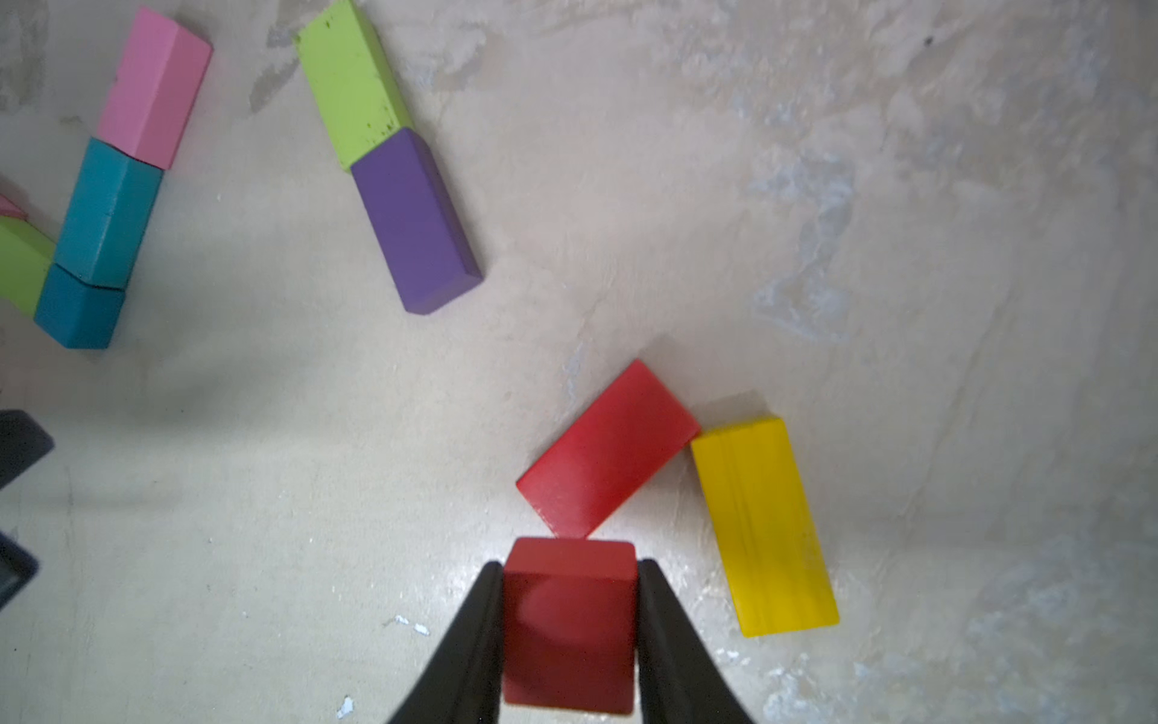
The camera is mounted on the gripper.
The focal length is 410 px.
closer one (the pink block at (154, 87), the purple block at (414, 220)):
purple block
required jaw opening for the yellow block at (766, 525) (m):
0.029
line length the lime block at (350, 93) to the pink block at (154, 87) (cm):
10.9
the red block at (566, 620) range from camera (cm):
8.5
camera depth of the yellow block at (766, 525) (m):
0.127
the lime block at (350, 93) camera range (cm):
16.2
